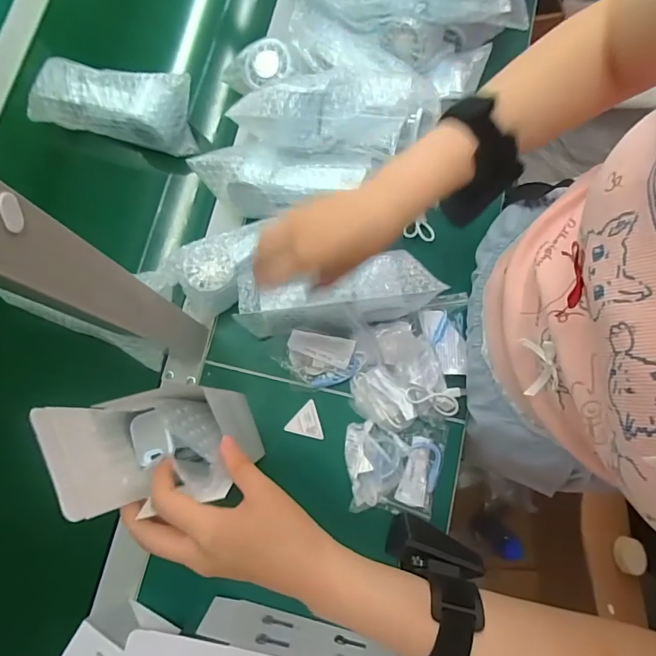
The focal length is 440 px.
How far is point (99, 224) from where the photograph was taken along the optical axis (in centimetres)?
109.3

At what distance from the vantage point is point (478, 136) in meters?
0.32

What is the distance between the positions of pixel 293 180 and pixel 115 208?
804 millimetres

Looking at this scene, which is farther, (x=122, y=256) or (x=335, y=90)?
(x=122, y=256)

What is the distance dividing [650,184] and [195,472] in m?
0.30

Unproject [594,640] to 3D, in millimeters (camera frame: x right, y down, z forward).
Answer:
(160, 188, 265)

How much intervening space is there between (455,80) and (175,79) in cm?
31.2

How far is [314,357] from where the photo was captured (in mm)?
482

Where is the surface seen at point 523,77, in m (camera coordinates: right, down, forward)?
(0.137, -0.176, 0.310)

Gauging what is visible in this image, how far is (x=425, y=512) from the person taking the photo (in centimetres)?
45.8

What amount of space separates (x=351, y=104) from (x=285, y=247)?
187mm

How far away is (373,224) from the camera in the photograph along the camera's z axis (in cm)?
33.2

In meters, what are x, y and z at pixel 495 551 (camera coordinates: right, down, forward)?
(0.391, 0.520, 1.028)

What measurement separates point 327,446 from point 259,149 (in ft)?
1.07

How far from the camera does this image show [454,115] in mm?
322

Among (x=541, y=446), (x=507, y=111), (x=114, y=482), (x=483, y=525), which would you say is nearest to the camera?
(x=114, y=482)

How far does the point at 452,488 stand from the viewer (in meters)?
0.47

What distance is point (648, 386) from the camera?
0.19m

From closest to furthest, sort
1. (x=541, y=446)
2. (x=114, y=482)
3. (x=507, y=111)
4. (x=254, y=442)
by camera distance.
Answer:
(x=114, y=482) → (x=507, y=111) → (x=541, y=446) → (x=254, y=442)

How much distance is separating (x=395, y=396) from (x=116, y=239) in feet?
3.09

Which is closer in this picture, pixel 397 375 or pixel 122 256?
pixel 397 375

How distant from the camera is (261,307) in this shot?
0.44m

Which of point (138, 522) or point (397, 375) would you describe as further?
point (397, 375)
